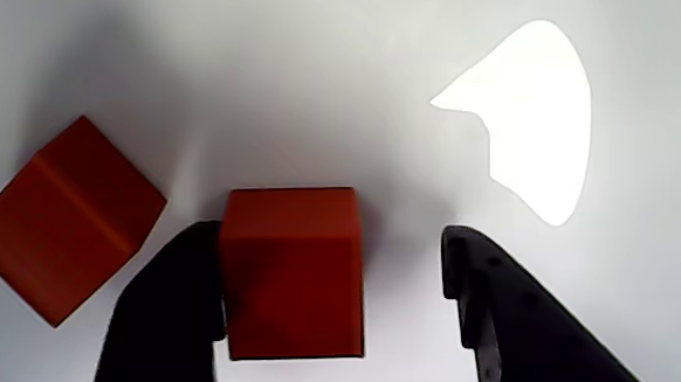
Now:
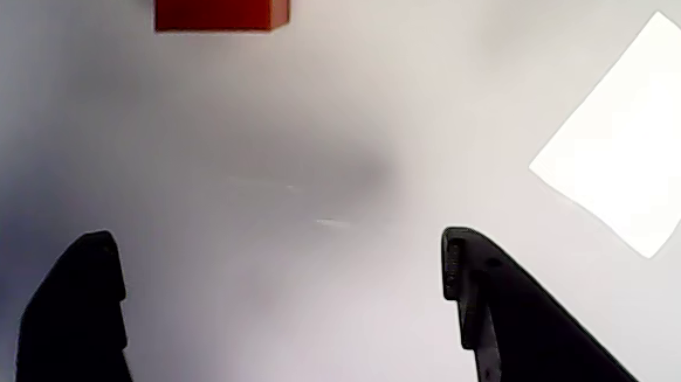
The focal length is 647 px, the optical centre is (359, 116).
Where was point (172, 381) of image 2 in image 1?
out of view
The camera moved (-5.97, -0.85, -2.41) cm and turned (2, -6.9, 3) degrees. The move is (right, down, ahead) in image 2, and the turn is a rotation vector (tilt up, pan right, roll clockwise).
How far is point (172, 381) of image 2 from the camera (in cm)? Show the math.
Same point in image 1: out of view, so can't triangulate
Depth ≈ 15.0 cm
